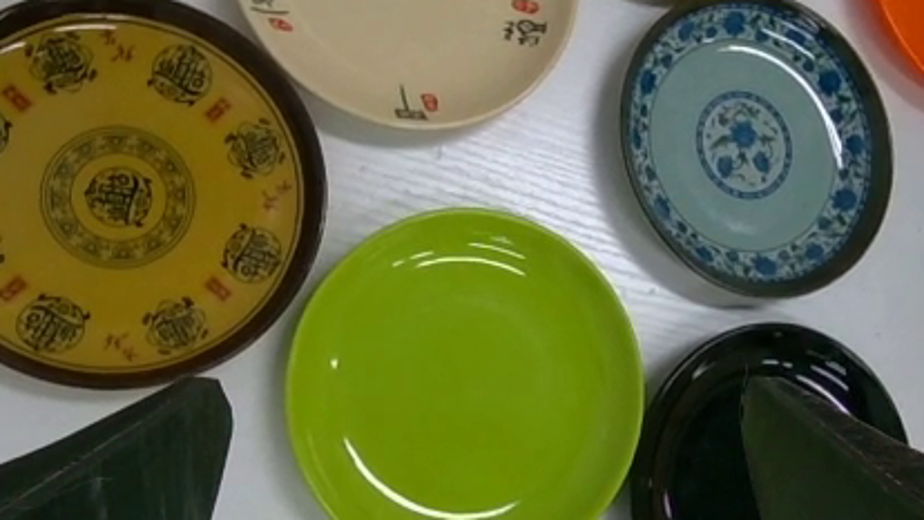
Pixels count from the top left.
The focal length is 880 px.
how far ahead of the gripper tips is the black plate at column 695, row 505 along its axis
Estimated 0.093 metres.
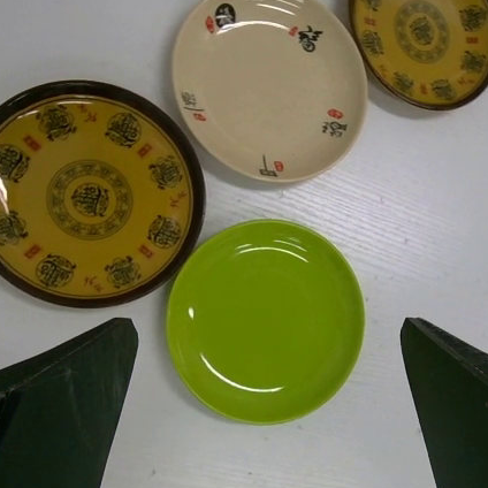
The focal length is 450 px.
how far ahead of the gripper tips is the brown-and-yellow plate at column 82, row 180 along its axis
Estimated 0.161 metres.
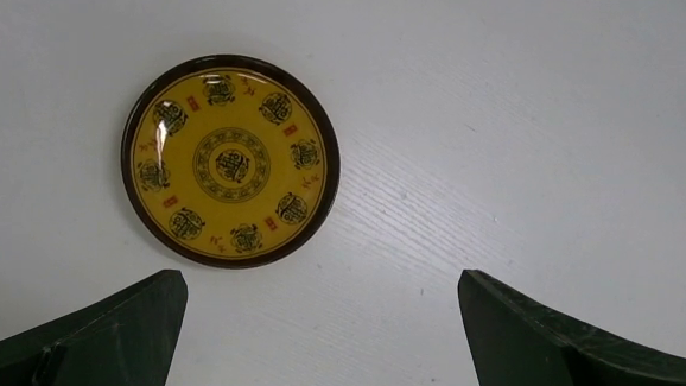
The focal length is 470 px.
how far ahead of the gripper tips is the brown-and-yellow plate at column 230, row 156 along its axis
Estimated 0.170 metres.
